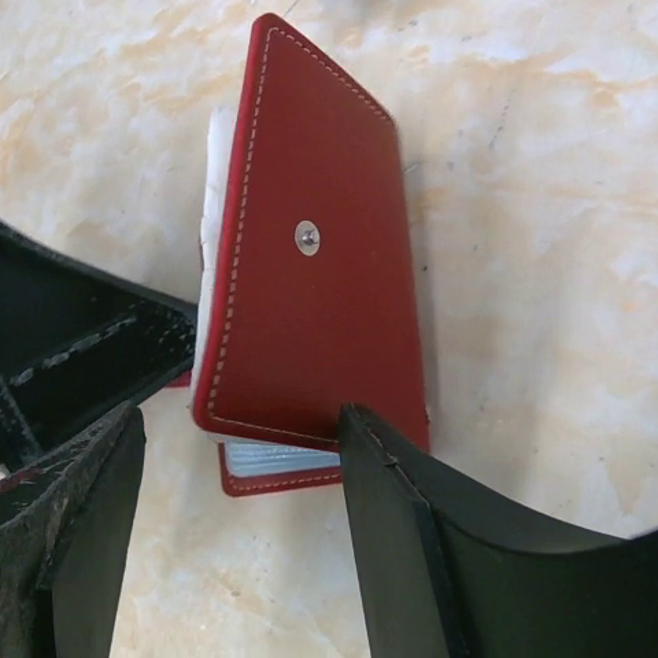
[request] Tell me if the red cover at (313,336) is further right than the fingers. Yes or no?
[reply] yes
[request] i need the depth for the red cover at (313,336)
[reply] roughly 146 mm
